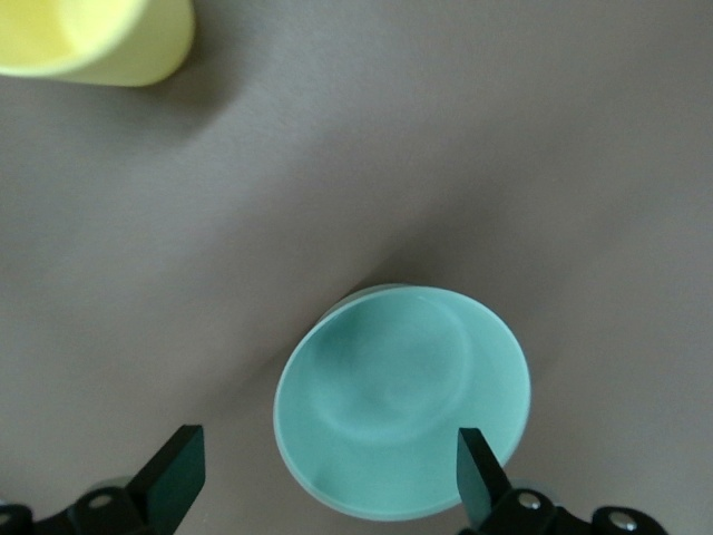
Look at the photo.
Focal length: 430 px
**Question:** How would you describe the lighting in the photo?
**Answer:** Dim, with soft shadows

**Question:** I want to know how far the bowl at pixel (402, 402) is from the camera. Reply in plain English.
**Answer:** Close to 243 millimeters.

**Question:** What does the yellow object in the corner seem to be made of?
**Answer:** Probably plastic

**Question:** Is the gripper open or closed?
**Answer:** Open

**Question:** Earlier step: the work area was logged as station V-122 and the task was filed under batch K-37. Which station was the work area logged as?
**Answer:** The work area was logged as station V-122.

